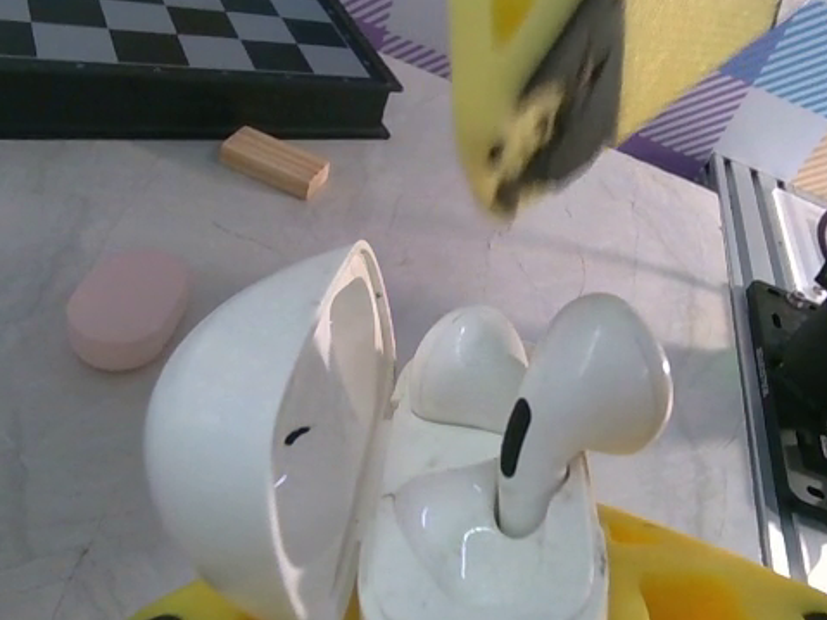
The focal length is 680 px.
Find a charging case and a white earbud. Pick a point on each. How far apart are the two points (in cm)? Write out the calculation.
Charging case: pixel (284, 441), depth: about 5.3 cm
White earbud: pixel (594, 387), depth: about 5.9 cm
Gap across the image: about 2.6 cm
Depth gap = 5.9 - 5.3 = 0.6 cm
Straight-line distance = sqrt(gap across the image^2 + depth gap^2) = sqrt(2.6^2 + 0.6^2) = 2.7 cm
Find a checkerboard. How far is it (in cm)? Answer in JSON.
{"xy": [28, 4], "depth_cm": 40.3}
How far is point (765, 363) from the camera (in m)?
0.441
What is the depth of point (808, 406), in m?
0.413
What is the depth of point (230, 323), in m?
0.060
